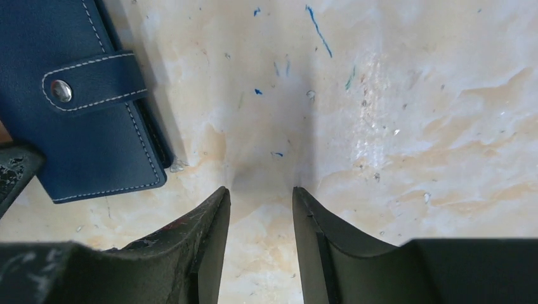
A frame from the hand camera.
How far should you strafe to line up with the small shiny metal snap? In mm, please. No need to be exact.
left 91 millimetres
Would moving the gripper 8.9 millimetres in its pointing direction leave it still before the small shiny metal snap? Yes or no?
yes
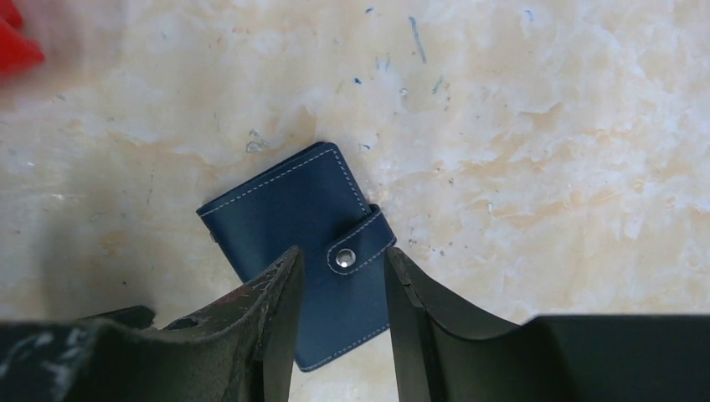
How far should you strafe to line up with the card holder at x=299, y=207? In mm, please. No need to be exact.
left 24 millimetres
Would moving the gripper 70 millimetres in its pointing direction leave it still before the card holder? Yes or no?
no
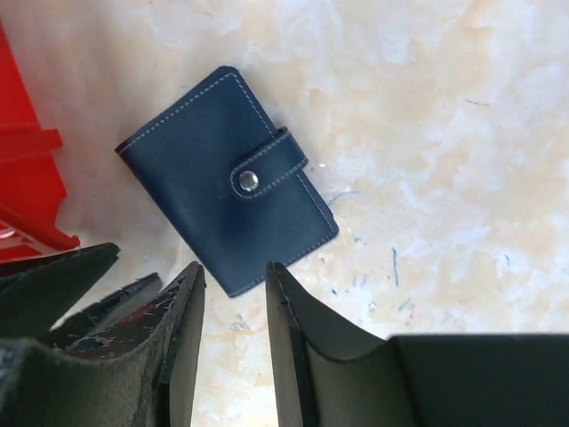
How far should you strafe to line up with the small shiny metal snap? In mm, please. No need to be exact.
right 5 millimetres
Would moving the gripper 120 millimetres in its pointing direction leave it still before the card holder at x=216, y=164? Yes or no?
no
